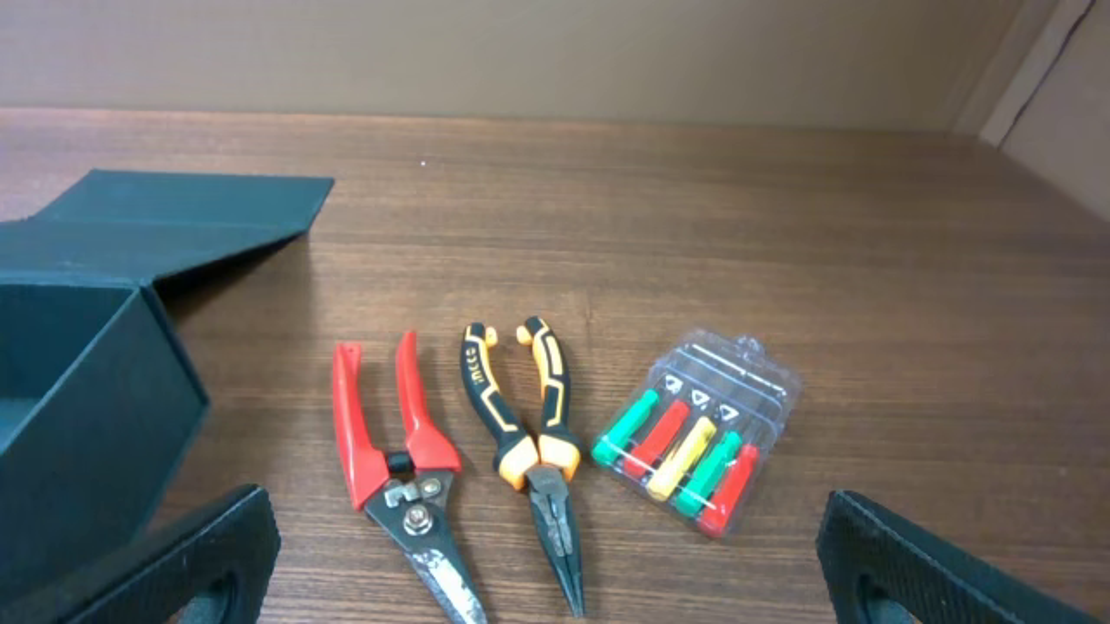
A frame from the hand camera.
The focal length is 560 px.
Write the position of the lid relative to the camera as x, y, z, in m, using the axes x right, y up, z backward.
[-0.302, 0.061, -0.407]
